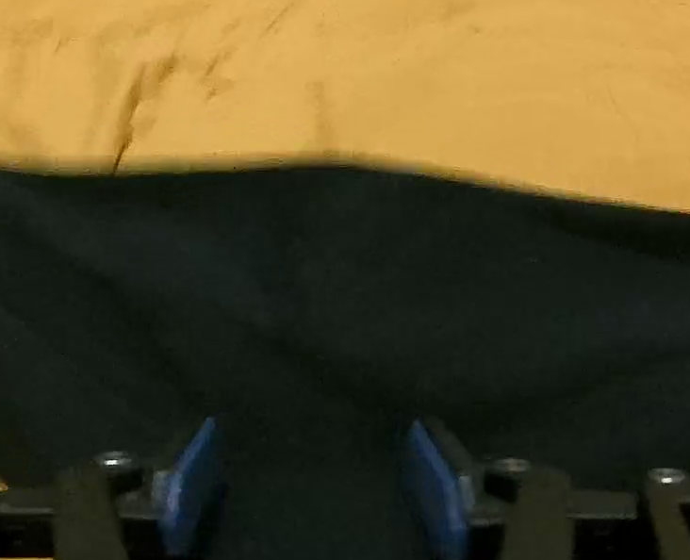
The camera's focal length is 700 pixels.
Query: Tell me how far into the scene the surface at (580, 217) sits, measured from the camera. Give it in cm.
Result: 18.7 cm
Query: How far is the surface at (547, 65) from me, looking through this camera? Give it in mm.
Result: 355 mm
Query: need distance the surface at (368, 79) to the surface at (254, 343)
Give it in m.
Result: 0.230 m
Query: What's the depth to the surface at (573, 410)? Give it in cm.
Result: 14.2 cm
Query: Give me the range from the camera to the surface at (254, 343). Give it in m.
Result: 0.163 m
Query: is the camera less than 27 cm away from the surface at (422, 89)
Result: no
